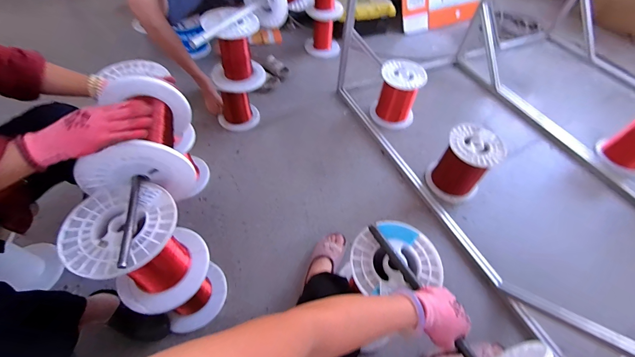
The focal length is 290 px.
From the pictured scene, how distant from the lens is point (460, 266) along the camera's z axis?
0.99 metres

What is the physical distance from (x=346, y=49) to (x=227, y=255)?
1011 mm

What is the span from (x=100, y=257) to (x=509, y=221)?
127.9 centimetres

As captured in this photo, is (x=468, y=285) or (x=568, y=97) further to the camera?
(x=568, y=97)

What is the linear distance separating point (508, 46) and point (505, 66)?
0.638ft

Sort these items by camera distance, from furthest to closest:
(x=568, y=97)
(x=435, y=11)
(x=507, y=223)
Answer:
(x=435, y=11) → (x=568, y=97) → (x=507, y=223)

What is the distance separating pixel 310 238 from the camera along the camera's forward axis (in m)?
1.03

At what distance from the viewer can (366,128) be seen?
134.6 cm

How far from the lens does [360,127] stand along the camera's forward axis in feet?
4.41

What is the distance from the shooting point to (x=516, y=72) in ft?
5.51

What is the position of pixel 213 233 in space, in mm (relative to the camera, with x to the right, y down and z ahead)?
(-371, 197, 1027)

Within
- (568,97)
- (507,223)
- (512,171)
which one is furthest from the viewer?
(568,97)

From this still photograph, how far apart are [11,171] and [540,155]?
1704 millimetres

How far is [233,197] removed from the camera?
1.12m

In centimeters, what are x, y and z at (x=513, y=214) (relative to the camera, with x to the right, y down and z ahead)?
(77.3, 14.3, 113.5)

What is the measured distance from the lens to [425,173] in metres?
1.20

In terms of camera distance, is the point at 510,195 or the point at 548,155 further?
the point at 548,155

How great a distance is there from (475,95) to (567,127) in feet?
1.48

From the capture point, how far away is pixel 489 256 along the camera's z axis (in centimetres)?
100.9

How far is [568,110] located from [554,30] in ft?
2.53

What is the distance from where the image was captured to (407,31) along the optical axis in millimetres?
1865

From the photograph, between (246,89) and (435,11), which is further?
(435,11)

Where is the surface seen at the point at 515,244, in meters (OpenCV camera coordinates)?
(0.724, 0.240, 1.050)
